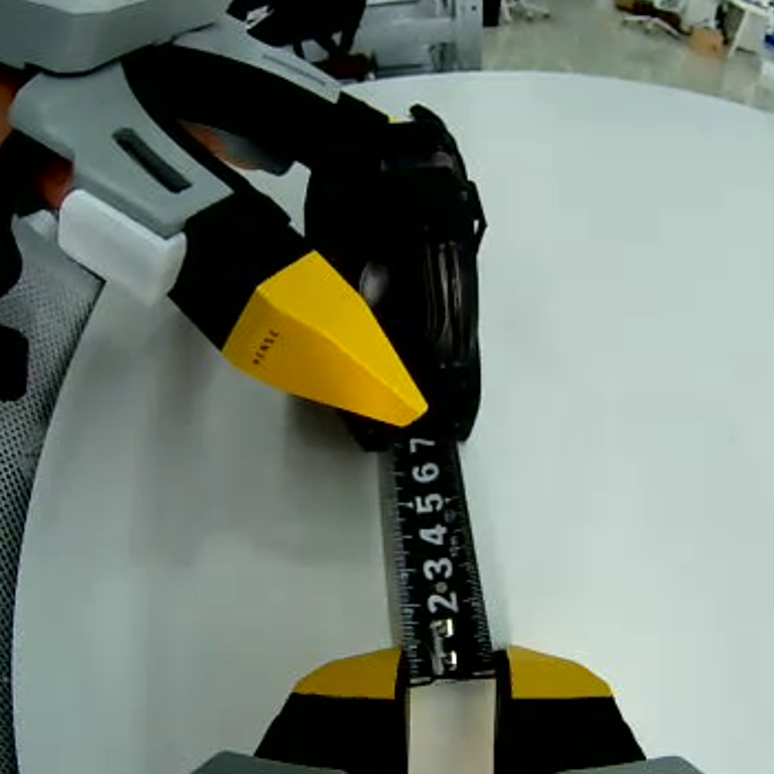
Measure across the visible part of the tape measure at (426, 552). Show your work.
Physical size ≈ 2.2 cm
Edge pixels: (390, 559), (473, 545)
Size in pixels = sqrt((473 - 390)^2 + (559 - 545)^2) = 84 px
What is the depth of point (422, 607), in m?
0.114
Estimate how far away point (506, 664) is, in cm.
9.8
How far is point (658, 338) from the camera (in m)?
0.183
